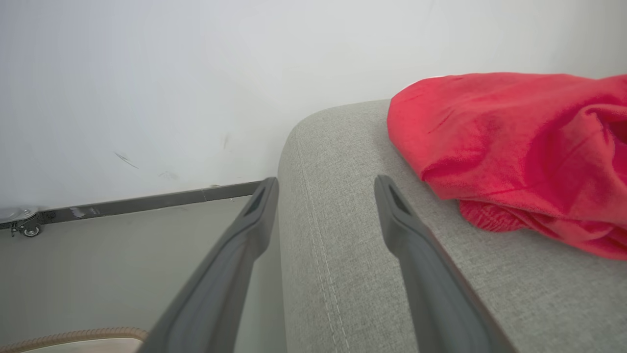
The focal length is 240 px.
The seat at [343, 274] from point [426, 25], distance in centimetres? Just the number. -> 64.3
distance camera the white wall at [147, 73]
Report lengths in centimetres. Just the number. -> 53.3
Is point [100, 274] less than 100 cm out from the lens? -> yes
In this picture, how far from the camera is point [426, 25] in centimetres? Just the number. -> 55.8
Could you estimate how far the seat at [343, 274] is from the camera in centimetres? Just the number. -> 17.6
